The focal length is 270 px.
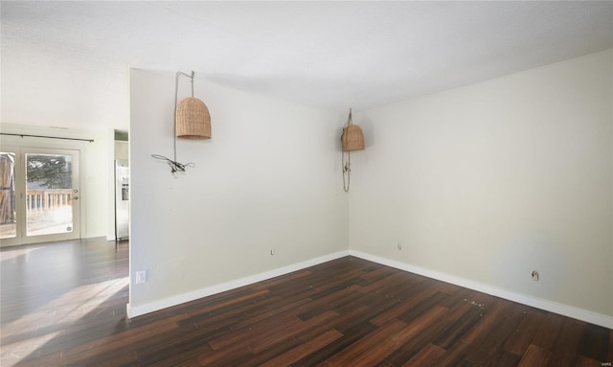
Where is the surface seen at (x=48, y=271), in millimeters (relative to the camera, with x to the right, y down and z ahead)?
(-3650, 1246, 3812)

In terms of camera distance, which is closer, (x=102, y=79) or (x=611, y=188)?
(x=611, y=188)

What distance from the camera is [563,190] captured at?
259cm

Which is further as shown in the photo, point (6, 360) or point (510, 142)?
point (510, 142)

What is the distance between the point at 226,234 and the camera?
321cm

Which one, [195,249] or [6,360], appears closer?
[6,360]

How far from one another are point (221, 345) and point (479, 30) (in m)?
3.14

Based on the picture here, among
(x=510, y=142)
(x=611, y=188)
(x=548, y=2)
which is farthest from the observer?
(x=510, y=142)

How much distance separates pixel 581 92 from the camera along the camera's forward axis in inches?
97.9

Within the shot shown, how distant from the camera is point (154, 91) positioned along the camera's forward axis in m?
2.72

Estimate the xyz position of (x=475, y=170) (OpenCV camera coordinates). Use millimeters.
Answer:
(1983, -157, 3162)

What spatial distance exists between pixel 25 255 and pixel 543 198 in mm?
7563

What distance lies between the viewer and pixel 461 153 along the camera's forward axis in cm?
328

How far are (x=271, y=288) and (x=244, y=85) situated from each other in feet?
7.96

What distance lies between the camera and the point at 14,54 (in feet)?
7.68

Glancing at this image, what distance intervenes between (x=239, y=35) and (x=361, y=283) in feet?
9.72

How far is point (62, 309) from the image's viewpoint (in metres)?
2.70

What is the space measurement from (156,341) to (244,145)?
2167mm

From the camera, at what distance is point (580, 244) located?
8.20 ft

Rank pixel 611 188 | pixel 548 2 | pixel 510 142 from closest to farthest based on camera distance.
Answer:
pixel 548 2, pixel 611 188, pixel 510 142

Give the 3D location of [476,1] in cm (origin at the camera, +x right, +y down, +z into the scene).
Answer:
(109, -117, 173)

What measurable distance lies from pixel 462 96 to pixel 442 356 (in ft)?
9.17

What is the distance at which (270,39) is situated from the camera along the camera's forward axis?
7.13ft
